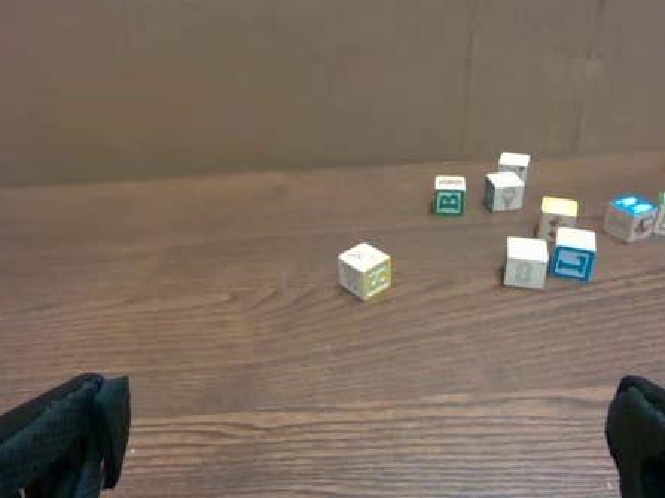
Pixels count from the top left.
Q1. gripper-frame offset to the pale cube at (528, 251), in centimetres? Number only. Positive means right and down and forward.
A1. 14.1, 11.0, 26.4

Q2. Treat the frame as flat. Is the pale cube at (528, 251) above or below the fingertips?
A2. above

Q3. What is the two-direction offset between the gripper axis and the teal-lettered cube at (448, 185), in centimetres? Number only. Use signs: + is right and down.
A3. 9.9, 10.0

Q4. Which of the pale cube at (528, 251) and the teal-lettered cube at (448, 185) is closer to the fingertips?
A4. pale cube

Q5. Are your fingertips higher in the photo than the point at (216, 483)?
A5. yes

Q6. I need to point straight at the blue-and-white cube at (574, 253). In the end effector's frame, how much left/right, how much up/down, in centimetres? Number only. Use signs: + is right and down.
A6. 17.8, 11.1

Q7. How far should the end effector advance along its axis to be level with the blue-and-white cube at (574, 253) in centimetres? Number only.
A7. 26.5

